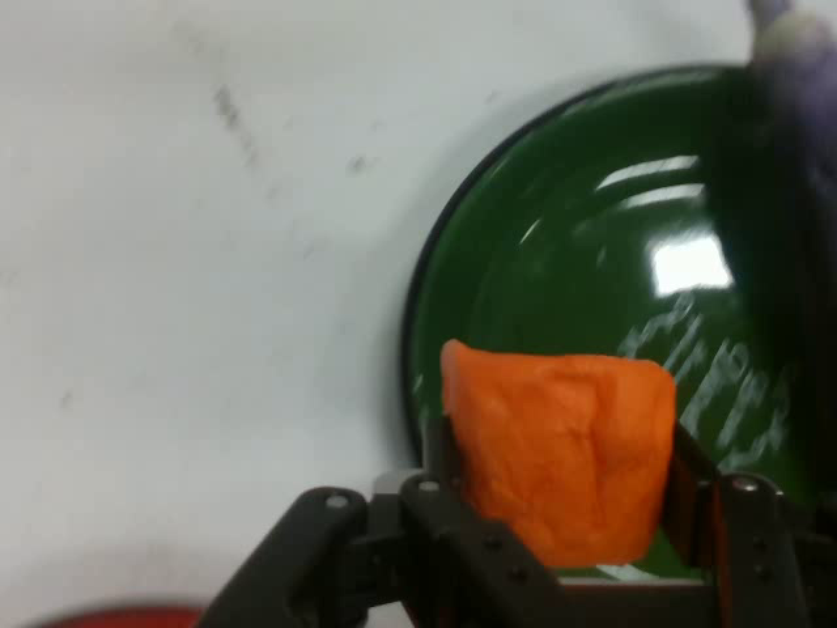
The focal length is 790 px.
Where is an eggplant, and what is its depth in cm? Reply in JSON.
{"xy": [815, 111], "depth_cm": 26.0}
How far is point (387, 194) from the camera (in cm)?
32.1
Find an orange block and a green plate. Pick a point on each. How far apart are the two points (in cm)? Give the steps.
Orange block: at (563, 452), depth ≈ 15.5 cm
Green plate: at (549, 250), depth ≈ 30.4 cm
Offset across the image ≈ 5.6 cm
Depth offset = 30.4 − 15.5 = 14.9 cm
Straight-line distance = √(offset across the image² + depth offset²) = √(5.6² + 14.9²) = 15.9 cm
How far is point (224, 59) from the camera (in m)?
0.34
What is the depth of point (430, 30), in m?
0.33
